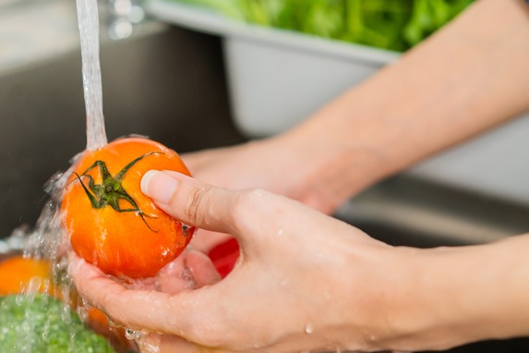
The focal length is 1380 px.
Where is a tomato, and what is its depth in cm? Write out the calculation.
Pixel: (122, 209)
Opposite edges: (111, 142), (133, 277)
Apparent size = √((133 − 111)² + (277 − 142)²) = 137 px
Actual size ≈ 6.7 cm
Distance from the camera = focal length × actual size ÷ apparent size = 1380 × 6.7 ÷ 137 = 67.5 cm
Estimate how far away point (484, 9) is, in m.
0.868
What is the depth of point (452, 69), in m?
0.869
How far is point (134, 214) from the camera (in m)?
0.672
